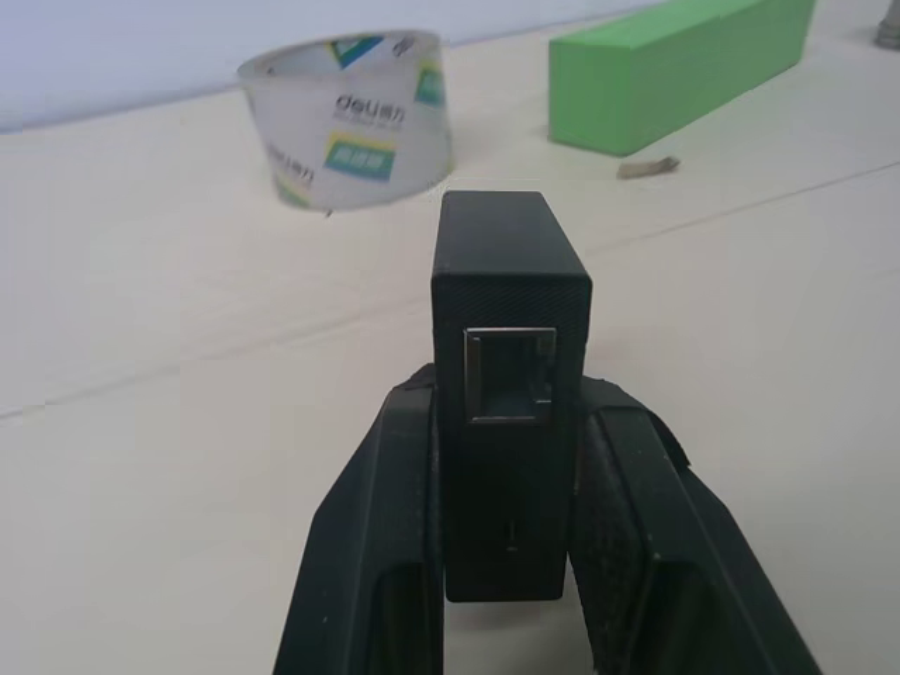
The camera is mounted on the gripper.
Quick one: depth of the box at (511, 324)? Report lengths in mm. Approx. 72 millimeters
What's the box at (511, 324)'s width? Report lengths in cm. Approx. 1.9 centimeters
